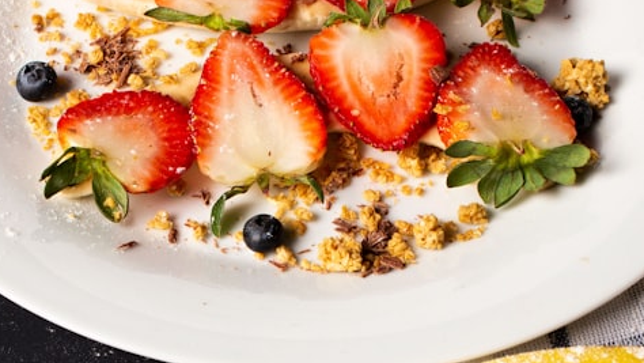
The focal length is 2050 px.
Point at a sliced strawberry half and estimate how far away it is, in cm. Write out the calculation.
Position in the image: (253, 121)
Opposite edges: (234, 31), (266, 184)
Apparent size = √((266 - 234)² + (184 - 31)²) = 156 px
Physical size ≈ 4.0 cm
Depth = focal length × physical size / apparent size = 2050 × 4.0 / 156 = 52.6 cm
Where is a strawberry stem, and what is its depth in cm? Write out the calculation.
Position in the image: (514, 167)
Opposite edges: (446, 176), (595, 159)
Apparent size = √((595 - 446)² + (176 - 159)²) = 150 px
Physical size ≈ 3.8 cm
Depth = focal length × physical size / apparent size = 2050 × 3.8 / 150 = 51.9 cm
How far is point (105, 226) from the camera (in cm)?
52.1
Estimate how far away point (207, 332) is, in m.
0.494
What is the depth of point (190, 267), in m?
0.515
